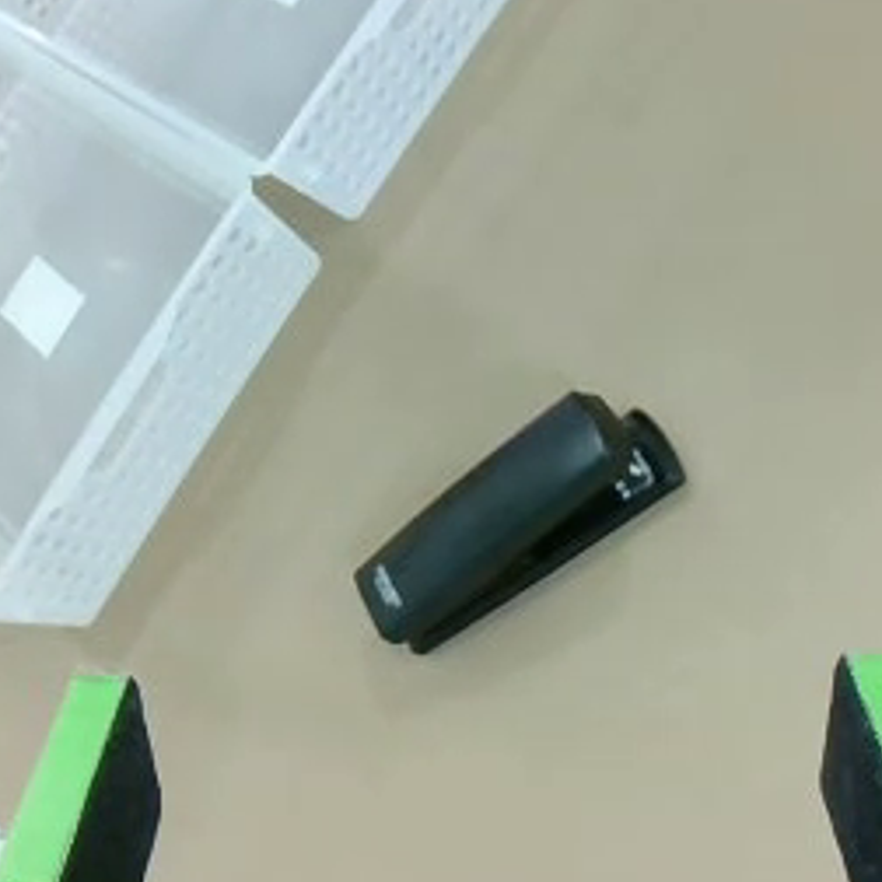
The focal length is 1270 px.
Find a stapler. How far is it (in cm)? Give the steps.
Location: (519, 523)
Edge pixels: (368, 611), (653, 421)
Size in the image = √((653 − 368)² + (611 − 421)²) = 343 px
Physical size ≈ 12.1 cm
Depth = focal length × physical size ÷ size in the image = 1270 × 12.1 ÷ 343 = 44.8 cm
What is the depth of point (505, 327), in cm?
49.4
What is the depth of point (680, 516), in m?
0.44
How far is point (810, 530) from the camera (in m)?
0.42
